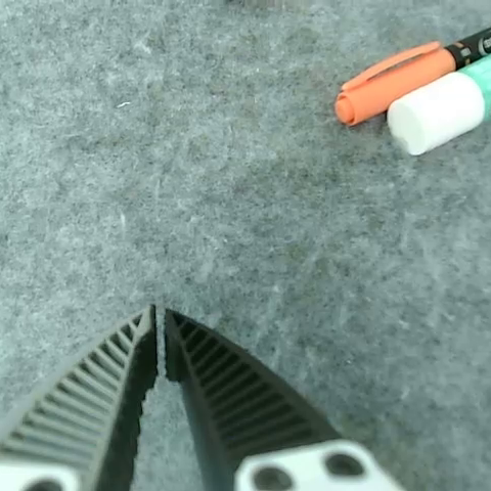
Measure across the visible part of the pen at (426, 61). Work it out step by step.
Real span ≈ 1.3 cm
Edges: (419, 47), (436, 79)
Apparent span = √((436 − 419)² + (79 − 47)²) = 36 px
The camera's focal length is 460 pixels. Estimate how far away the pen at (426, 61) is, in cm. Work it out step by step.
Distance from the camera = focal length × real span / apparent span = 460 × 1.3 / 36 = 16.6 cm
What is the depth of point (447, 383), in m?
0.140
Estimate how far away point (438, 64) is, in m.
0.151
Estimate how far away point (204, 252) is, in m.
0.156
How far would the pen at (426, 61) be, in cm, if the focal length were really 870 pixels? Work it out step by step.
Distance from the camera = focal length × real span / apparent span = 870 × 1.3 / 36 = 31.4 cm
